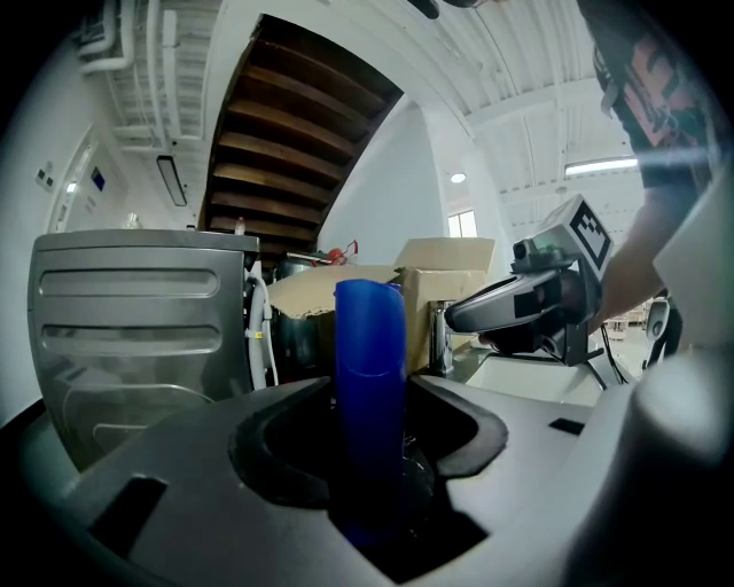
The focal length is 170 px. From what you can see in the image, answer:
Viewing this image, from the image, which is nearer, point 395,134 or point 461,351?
point 461,351

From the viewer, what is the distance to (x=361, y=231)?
61.22 inches

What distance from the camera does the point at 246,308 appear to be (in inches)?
11.71

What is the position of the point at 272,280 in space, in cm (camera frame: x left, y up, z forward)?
(87.4, 10.3, 146.8)

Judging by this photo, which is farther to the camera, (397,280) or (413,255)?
(413,255)

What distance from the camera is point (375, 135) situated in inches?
54.37

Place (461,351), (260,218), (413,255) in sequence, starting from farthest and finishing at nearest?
(260,218), (413,255), (461,351)

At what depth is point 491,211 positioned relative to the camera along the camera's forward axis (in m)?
1.43

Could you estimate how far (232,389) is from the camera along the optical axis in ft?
0.80

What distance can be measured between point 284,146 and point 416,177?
1.20 m

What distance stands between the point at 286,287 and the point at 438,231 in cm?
96.8

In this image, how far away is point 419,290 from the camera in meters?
0.38

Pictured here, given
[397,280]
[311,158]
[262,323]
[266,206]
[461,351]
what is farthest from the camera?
[266,206]

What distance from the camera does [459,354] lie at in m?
0.47

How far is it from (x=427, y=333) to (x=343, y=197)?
1.80 metres

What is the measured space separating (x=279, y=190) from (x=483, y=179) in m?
2.10

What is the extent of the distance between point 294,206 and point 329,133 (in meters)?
0.84

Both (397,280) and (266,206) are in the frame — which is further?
(266,206)

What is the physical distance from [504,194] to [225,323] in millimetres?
4056

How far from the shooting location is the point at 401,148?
1194mm

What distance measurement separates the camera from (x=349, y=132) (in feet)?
4.17

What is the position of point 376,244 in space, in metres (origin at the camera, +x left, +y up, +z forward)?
(-0.075, 0.395, 1.426)

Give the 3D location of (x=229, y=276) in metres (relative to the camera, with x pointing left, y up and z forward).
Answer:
(0.242, 0.026, 0.257)
